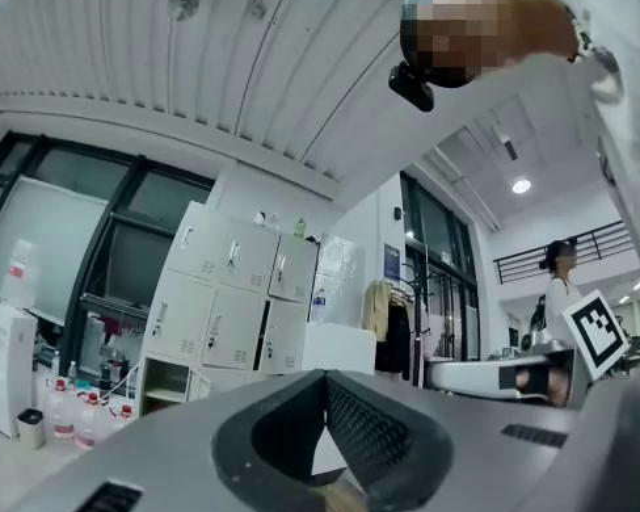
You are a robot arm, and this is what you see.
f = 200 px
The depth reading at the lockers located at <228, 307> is 102cm.
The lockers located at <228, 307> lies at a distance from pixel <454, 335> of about 405cm.
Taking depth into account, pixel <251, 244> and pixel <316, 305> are 57cm apart.
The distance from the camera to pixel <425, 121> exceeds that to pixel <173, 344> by 39cm.
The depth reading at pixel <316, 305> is 126cm.
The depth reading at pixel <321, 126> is 164cm.
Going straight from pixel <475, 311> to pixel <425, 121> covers 484cm.
